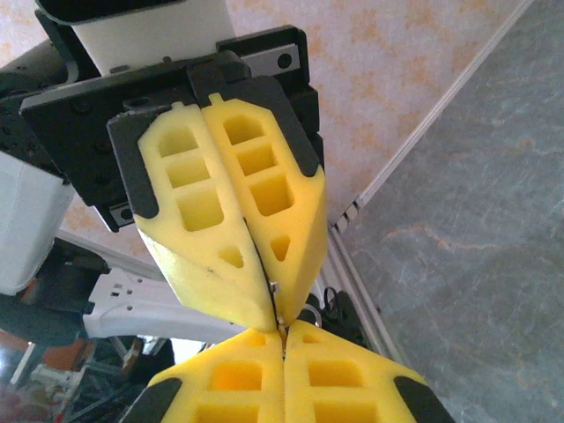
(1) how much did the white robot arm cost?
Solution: Can't tell from a photo
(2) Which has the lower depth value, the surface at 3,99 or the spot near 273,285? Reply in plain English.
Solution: Going with the spot near 273,285.
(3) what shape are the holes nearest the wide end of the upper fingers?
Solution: They're roughly rectangular with rounded corners.
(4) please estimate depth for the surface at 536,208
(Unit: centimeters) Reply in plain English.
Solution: Close to 35.0cm.
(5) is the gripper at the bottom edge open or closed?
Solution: It looks closed, with its two fingers side by side and touching.
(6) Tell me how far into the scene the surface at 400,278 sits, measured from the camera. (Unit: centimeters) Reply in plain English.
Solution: That's 46.1cm.
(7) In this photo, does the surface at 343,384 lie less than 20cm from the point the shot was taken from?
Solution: Yes.
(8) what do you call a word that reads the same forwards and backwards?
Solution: It's called a palindrome.
